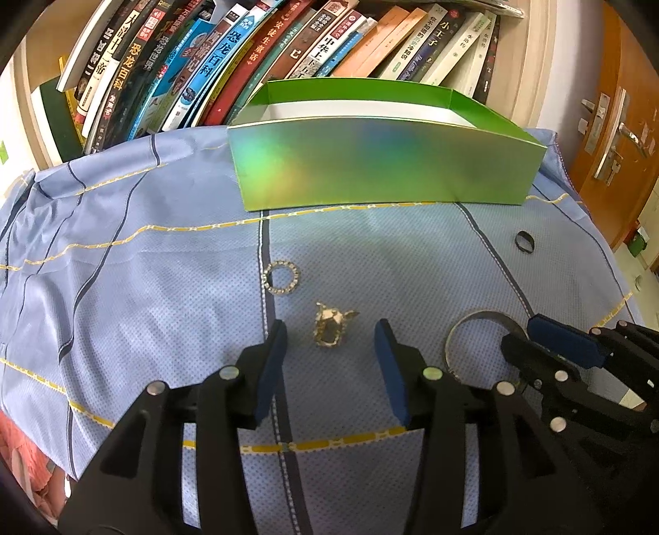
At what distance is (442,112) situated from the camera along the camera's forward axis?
31.2cm

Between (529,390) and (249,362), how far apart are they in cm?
15.0

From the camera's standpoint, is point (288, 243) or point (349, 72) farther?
point (349, 72)

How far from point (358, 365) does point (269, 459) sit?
6.4cm

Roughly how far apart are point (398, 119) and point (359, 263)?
0.099 m

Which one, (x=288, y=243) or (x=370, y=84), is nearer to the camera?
(x=288, y=243)

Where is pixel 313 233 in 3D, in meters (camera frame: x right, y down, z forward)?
(-0.012, -0.020, 0.177)

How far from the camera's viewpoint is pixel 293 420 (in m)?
0.099

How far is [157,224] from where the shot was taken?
187 millimetres

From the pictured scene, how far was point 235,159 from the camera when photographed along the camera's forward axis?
0.512 feet

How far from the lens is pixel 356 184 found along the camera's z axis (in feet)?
0.602

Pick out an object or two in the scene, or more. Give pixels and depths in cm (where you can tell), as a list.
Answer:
- gold ornate ring (332,329)
- blue patterned cloth (165,288): 14.2 cm
- open green box (387,165): 17.2 cm
- rhinestone ring (282,279)

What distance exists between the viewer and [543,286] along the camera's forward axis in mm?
144

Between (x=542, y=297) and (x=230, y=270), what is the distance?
0.733ft

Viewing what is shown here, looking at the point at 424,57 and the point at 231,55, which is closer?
the point at 231,55

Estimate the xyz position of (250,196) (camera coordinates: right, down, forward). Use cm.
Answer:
(-6.0, -5.0, 18.1)

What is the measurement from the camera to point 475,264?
6.28 inches

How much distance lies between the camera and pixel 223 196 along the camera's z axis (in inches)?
8.31
